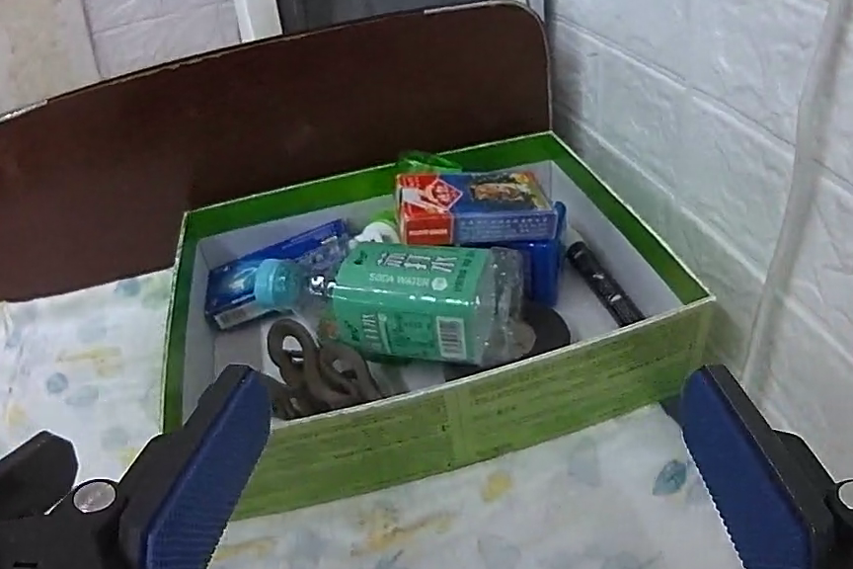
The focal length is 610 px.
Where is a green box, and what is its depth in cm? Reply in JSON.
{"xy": [434, 429], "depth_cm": 26.9}
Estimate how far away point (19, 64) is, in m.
0.74
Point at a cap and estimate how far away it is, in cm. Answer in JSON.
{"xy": [275, 286], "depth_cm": 34.3}
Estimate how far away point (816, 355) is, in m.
0.28
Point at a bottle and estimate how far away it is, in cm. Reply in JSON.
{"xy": [396, 299], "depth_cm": 30.7}
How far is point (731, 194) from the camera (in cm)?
32.5
